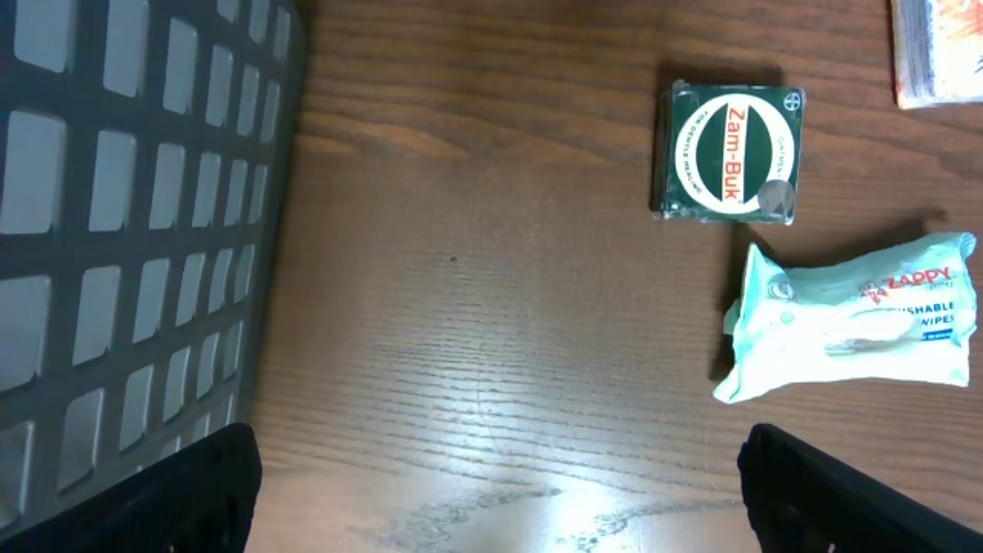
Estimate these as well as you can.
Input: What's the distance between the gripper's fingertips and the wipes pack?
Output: It measures 0.215 metres.
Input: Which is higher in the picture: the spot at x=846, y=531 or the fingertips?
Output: The fingertips are higher in the picture.
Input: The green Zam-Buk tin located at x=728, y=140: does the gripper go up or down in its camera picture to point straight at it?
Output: Up, in the camera frame.
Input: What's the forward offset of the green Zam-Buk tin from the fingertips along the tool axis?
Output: About 0.166 metres, forward only.
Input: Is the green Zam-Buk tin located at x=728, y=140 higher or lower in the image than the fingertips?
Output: The green Zam-Buk tin located at x=728, y=140 is higher in the image.
